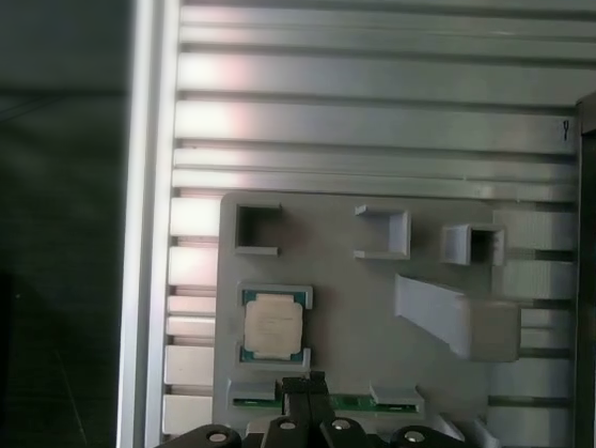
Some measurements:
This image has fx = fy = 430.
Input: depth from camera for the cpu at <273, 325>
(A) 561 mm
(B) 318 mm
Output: B
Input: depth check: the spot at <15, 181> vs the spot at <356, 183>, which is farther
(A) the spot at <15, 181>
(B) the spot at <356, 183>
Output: A
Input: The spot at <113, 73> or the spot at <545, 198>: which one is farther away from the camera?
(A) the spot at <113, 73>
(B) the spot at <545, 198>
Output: A
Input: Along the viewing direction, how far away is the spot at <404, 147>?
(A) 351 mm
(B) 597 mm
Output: A
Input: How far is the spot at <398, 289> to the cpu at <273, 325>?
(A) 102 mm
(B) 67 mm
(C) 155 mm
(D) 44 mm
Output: A
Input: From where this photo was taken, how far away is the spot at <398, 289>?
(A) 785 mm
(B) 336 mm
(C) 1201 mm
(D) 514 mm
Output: B
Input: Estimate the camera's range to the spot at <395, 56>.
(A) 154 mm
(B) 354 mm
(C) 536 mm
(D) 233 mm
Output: B
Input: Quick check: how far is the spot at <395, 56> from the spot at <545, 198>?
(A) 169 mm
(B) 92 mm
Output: A
